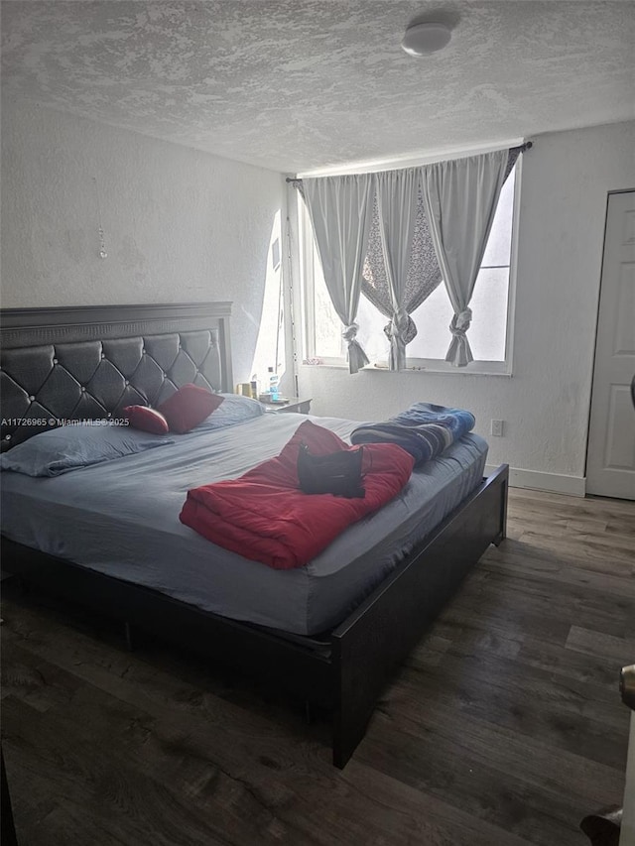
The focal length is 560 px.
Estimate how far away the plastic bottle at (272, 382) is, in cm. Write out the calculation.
Edges: (273, 367), (273, 402)
Real size ~ 30.0 cm
Size in the image = 402 - 367 = 35 px
Depth = focal length * real size / size in the image = 560 * 30.0 / 35 = 480.0 cm
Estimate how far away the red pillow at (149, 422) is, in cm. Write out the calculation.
Edges: (122, 415), (169, 427)
Real size ~ 27.6 cm
Size in the image = sqrt((169 - 122)**2 + (427 - 415)**2) = 49 px
Depth = focal length * real size / size in the image = 560 * 27.6 / 49 = 315.4 cm
